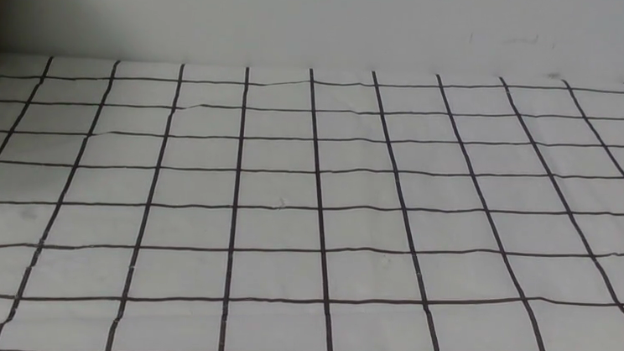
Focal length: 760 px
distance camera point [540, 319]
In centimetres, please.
It's about 35.5 cm away.
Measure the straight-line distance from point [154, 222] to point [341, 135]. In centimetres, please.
I get 14.6 cm.
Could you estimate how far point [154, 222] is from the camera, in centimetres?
The camera is 40.9 cm from point [154, 222].
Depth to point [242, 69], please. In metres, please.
0.573 m, roughly.
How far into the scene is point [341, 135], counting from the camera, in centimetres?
49.8 cm, roughly.
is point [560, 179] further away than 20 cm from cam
Yes
